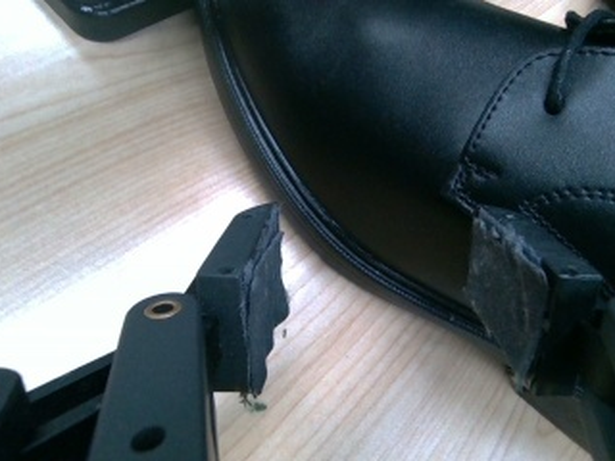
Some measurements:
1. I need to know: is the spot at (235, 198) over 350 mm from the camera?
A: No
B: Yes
A
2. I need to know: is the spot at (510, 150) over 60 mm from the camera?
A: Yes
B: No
A
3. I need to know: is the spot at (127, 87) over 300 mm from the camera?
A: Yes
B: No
B
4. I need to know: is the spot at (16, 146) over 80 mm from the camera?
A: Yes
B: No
A
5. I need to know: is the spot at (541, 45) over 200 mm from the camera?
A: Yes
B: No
B
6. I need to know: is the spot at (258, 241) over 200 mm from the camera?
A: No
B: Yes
A
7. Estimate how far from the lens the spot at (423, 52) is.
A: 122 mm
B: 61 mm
A
